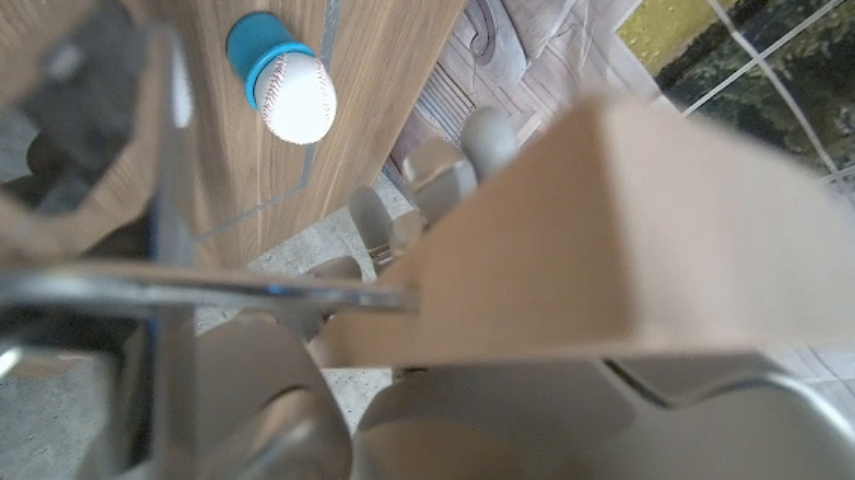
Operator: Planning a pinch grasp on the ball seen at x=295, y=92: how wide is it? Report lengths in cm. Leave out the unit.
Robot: 6.5
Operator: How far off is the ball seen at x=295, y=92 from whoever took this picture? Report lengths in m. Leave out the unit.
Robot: 0.286
